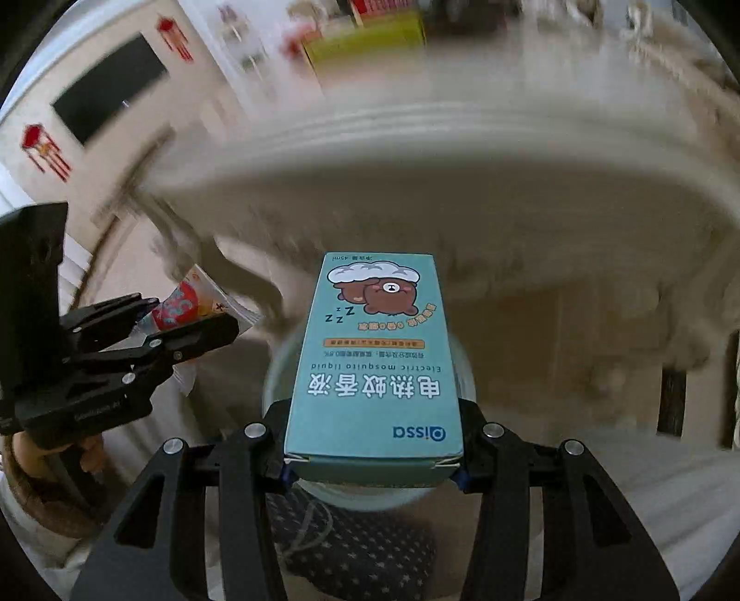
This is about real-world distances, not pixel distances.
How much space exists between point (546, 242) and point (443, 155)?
9.5 centimetres

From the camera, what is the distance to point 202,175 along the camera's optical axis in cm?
15.6

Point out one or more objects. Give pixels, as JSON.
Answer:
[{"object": "dark star-patterned slipper", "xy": [361, 550]}]

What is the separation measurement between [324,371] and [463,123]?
108mm

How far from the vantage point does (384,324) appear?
0.102 metres

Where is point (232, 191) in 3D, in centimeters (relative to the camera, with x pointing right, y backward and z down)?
(-8.6, -14.8, -6.9)

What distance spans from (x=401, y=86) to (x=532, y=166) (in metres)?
0.083

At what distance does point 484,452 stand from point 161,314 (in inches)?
7.61

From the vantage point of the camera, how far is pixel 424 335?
9.9 centimetres

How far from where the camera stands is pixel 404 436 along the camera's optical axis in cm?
7.4

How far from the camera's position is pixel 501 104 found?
9.3 cm

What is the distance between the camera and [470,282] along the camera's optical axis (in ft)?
0.695

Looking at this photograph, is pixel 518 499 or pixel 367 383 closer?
pixel 518 499

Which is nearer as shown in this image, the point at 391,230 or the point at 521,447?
the point at 521,447

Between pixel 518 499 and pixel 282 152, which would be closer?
pixel 518 499

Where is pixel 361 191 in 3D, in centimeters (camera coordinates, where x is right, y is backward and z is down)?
(-0.7, -13.8, -5.8)

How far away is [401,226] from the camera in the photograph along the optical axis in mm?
169

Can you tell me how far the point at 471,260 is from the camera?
0.608 ft
